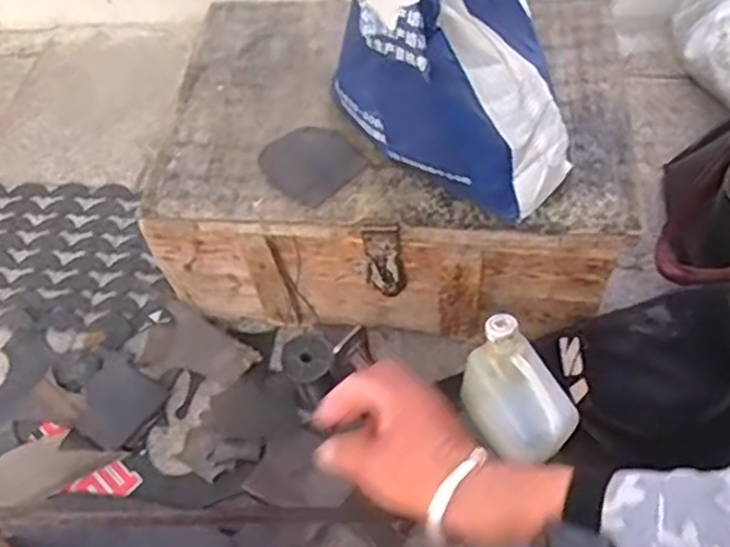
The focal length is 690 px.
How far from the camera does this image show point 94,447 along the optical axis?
0.743 meters

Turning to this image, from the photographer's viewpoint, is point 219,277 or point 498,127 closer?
point 498,127

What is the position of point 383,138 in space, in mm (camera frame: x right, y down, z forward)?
(17, -128, 653)

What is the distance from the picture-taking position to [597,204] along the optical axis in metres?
0.647

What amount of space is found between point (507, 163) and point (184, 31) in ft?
2.436

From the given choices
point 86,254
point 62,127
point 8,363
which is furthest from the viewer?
point 62,127

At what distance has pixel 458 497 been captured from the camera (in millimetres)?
376

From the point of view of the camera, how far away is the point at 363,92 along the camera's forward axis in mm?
613

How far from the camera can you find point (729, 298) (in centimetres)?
66.9

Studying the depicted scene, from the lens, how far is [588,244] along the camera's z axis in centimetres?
64.4

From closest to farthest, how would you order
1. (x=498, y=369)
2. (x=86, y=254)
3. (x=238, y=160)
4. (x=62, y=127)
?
(x=498, y=369) → (x=238, y=160) → (x=86, y=254) → (x=62, y=127)

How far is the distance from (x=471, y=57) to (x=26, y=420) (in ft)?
2.073

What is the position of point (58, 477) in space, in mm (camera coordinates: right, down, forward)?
(-341, 227, 770)

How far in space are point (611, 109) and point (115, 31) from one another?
848mm

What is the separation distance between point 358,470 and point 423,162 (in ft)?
1.019

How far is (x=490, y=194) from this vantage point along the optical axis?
2.041ft

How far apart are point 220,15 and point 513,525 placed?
2.295ft

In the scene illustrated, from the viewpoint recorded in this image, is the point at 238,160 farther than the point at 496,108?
Yes

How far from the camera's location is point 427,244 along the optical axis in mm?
669

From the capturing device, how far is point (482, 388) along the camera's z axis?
0.656 meters

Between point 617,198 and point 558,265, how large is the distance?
0.083 m

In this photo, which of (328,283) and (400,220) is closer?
(400,220)

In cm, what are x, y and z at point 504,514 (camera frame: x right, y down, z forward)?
(7.4, 12.7, 36.5)
